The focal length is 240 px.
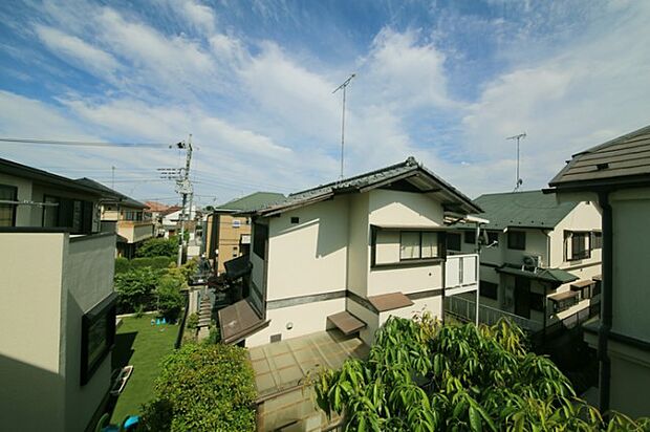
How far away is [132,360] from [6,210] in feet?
20.6

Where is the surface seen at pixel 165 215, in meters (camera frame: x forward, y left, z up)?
(57.34, 37.93, 0.12)

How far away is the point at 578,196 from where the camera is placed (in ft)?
15.6

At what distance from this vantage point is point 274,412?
18.2ft

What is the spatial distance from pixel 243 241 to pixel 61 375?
15.2 m

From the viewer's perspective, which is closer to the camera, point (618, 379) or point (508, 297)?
point (618, 379)

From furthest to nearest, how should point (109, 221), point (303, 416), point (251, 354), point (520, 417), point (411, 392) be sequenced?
point (109, 221) → point (251, 354) → point (303, 416) → point (411, 392) → point (520, 417)

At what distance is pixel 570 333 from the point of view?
13.2 m

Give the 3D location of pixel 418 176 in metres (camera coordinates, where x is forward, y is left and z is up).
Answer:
(8.65, -3.36, 1.41)

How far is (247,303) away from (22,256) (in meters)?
6.58

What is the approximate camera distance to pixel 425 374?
3.62 m

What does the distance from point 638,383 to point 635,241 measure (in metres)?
2.27

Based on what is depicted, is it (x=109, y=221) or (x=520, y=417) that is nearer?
(x=520, y=417)

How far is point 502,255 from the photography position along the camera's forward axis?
14.8 metres

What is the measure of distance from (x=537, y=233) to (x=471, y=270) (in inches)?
255

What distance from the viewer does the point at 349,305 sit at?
28.6 ft

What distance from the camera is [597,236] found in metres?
15.7

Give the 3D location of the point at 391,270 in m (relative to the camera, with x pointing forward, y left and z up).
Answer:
(8.46, -2.33, -1.89)

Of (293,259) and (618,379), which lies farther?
(293,259)

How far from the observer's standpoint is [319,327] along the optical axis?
8.45 m

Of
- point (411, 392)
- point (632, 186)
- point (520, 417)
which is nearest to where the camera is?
point (520, 417)

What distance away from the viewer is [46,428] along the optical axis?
4.12m

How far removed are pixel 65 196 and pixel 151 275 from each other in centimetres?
642
